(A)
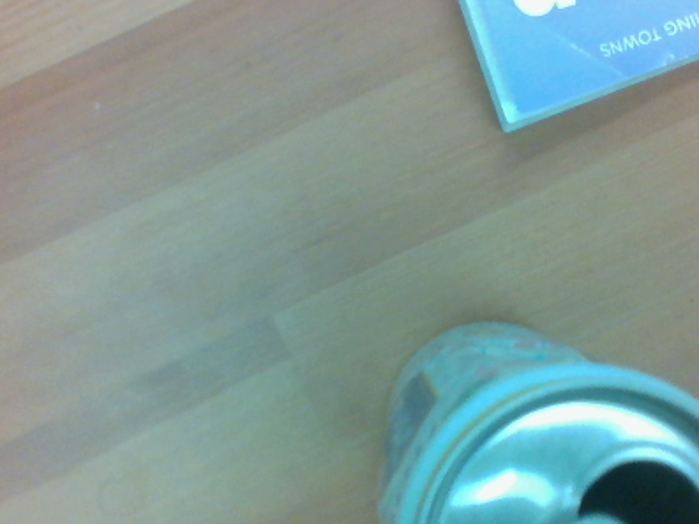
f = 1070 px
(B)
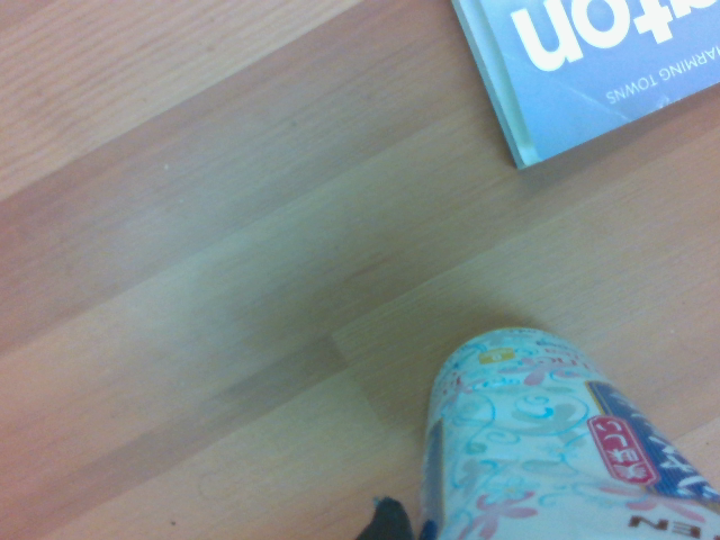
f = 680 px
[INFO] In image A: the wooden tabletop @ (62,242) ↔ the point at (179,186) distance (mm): 35
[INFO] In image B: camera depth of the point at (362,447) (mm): 229
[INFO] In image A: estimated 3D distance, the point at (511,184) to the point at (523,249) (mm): 19
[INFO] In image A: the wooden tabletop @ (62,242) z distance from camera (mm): 296
